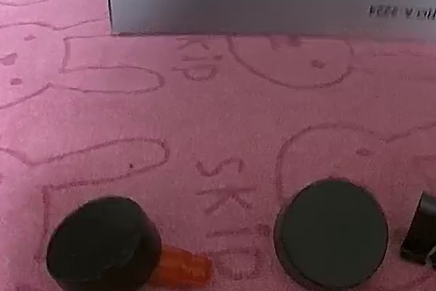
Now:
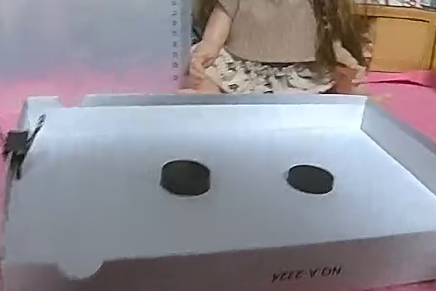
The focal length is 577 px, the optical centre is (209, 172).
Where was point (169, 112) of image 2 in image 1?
out of view
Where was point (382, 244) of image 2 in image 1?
out of view
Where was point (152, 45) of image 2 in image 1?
out of view
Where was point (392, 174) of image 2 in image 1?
out of view
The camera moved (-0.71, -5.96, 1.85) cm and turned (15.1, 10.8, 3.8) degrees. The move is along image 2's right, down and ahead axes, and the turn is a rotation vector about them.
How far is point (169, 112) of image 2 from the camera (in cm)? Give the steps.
In image 1: out of view, so can't triangulate
Depth ≈ 46.4 cm
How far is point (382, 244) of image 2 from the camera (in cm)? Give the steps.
In image 1: out of view, so can't triangulate
Depth ≈ 28.4 cm
